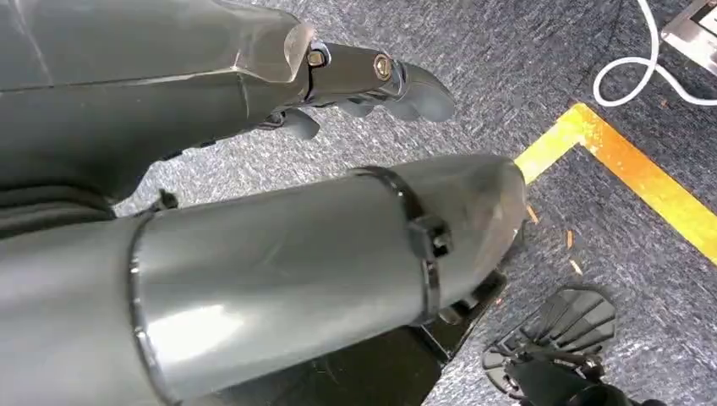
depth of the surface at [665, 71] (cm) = 45.4
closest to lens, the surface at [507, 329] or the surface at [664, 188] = surface at [664, 188]
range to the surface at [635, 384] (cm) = 50.9
